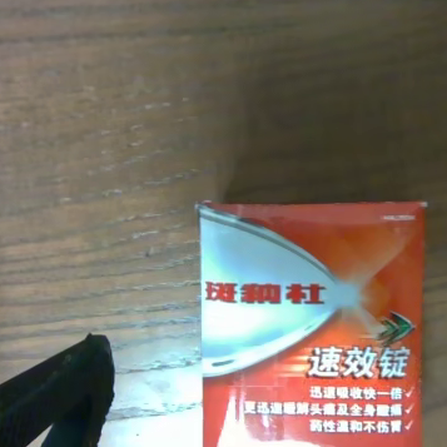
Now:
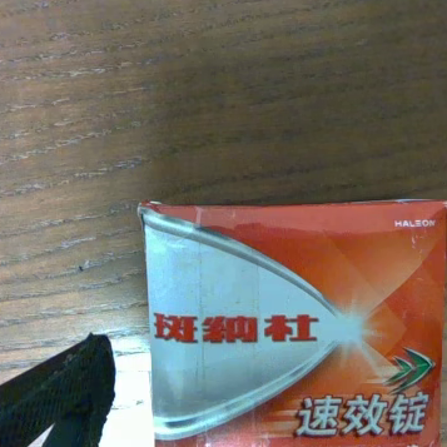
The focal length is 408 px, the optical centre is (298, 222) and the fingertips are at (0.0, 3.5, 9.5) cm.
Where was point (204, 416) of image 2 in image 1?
[240, 358]
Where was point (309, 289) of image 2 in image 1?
[319, 265]
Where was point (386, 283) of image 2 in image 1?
[376, 262]
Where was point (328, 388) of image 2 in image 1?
[332, 340]
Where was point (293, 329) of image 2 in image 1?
[307, 294]
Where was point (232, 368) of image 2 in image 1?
[261, 322]
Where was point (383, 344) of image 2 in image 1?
[374, 308]
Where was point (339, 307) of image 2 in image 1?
[341, 279]
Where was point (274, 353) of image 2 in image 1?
[293, 312]
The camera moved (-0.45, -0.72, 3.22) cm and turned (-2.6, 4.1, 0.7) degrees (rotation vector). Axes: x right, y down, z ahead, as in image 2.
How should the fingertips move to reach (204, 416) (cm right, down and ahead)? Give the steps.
Match in image 1: (240, 358)
Lens distortion: small
Without the rotation = (240, 358) rotated by (2.6, -4.1, -0.7) degrees = (212, 340)
Parallax in y = 340 - 416 = -76 px
Pixels from centre = 340 - 222 = 118 px
Depth = (focal length * move down - pixels from centre * move ahead) / parallax = (408 * (-0.72) - 118 * 3.22) / (-76) = (-293.76 - 379.96) / (-76) = -673.72 / (-76) = 8.9 cm
Right of the camera = (x - centre x) * depth / focal length = (204 - 298) * 8.9 / 408 = -2.1 cm
Down from the camera = (y - centre y) * depth / focal length = (416 - 222) * 8.9 / 408 = 4.2 cm
From the fingertips = (right, down, depth) - fingertips = (-2.1, 4.2, 8.9) - (0.0, 3.5, 9.5) = (-2.1, 0.7, -0.6) cm
Between the fingers? maybe
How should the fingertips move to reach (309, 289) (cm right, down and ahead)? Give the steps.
Match in image 1: (319, 265)
Lens distortion: small
Without the rotation = (319, 265) rotated by (2.6, -4.1, -0.7) degrees = (290, 246)
Parallax in y = 246 - 289 = -43 px
Pixels from centre = 246 - 222 = 24 px
Depth = (focal length * move down - pixels from centre * move ahead) / parallax = (408 * (-0.72) - 24 * 3.22) / (-43) = (-293.76 - 77.28) / (-43) = -371.04 / (-43) = 8.6 cm
Right of the camera = (x - centre x) * depth / focal length = (309 - 298) * 8.6 / 408 = 0.2 cm
Down from the camera = (y - centre y) * depth / focal length = (289 - 222) * 8.6 / 408 = 1.4 cm
From the fingertips = (right, down, depth) - fingertips = (0.2, 1.4, 8.6) - (0.0, 3.5, 9.5) = (0.2, -2.1, -0.9) cm
Between the fingers? no
